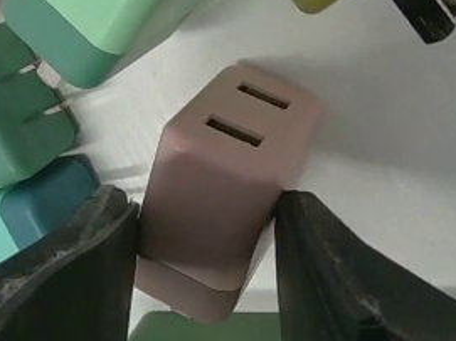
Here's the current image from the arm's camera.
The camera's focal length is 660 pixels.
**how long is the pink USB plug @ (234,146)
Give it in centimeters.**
Looks like 5.7 cm.

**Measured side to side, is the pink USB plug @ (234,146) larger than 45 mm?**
no

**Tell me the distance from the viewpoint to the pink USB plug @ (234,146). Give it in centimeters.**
Looks like 13.4 cm.

